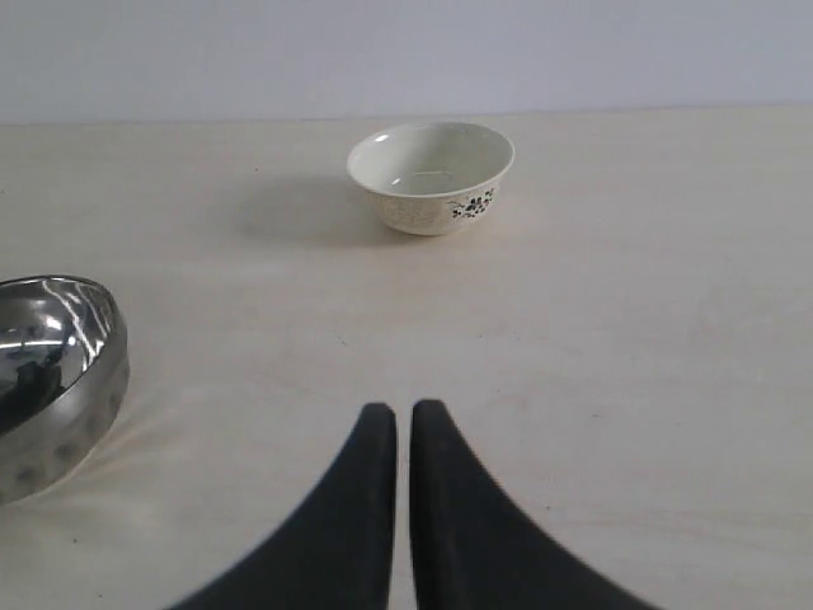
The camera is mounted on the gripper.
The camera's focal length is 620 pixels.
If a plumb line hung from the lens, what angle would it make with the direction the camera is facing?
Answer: 51 degrees
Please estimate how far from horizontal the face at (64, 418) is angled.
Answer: 85 degrees
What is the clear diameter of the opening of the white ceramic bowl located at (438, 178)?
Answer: 11.5 cm
